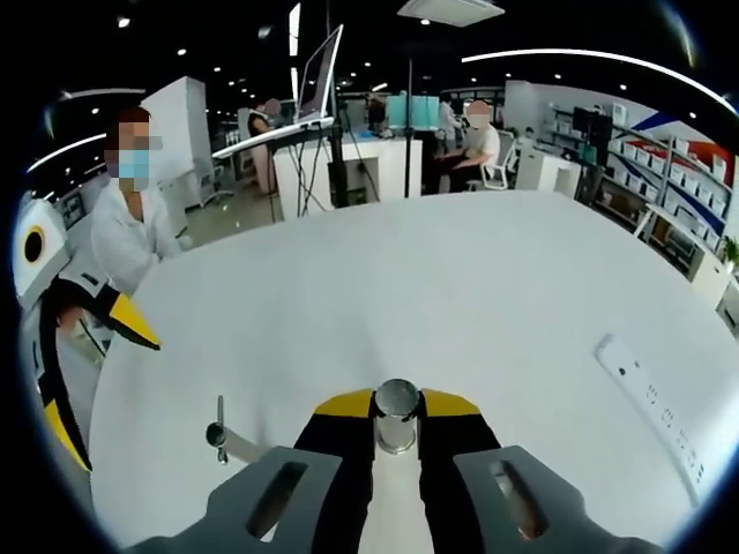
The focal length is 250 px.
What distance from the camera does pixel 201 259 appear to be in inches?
12.96

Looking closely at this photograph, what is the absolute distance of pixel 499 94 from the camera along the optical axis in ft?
12.653

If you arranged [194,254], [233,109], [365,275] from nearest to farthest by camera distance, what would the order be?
[365,275] < [194,254] < [233,109]

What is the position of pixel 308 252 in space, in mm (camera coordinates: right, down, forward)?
(-106, -42, 329)

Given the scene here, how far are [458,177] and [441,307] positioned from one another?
7.229 ft

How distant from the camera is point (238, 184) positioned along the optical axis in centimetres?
370.7

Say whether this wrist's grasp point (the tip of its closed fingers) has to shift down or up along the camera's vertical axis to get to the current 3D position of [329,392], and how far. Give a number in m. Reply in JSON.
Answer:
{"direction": "down", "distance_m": 0.021}

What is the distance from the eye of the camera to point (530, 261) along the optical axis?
0.306m

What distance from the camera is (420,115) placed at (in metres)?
1.372

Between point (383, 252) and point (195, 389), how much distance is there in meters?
0.274

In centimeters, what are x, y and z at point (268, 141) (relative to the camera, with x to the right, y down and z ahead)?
(-23.9, -28.8, 40.0)

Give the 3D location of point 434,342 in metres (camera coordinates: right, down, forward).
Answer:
(0.043, 0.052, 0.205)

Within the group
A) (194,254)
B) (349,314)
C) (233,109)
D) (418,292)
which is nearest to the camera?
(349,314)

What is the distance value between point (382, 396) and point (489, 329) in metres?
0.148

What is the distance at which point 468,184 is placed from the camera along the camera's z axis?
6.909 ft

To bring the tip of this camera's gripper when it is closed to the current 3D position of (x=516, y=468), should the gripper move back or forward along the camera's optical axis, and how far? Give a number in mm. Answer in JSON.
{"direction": "back", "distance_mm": 82}

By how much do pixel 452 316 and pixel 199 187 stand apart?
4.203 m

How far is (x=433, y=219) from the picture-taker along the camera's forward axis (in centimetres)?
41.0

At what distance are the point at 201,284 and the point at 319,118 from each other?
39.7 centimetres

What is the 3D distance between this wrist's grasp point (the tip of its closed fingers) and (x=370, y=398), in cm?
2.9

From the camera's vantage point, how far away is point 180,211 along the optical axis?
8.770 ft

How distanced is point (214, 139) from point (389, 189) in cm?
385.8

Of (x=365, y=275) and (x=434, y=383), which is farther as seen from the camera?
(x=365, y=275)

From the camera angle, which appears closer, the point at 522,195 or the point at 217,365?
the point at 217,365

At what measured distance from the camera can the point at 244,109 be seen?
10.314 ft

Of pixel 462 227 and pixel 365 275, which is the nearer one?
pixel 365 275

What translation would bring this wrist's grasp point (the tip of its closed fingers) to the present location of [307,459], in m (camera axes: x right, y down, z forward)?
(-0.026, -0.012, -0.073)
